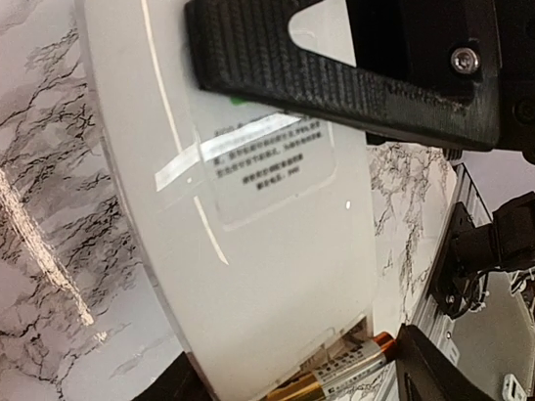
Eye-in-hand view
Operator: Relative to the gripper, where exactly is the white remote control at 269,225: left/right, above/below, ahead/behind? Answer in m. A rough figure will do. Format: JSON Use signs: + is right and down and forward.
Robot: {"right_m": -0.01, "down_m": -0.05, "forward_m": -0.01}
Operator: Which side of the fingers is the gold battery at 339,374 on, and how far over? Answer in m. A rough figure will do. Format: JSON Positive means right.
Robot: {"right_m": 0.01}
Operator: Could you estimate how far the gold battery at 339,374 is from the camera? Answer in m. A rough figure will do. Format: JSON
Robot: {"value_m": 0.08}
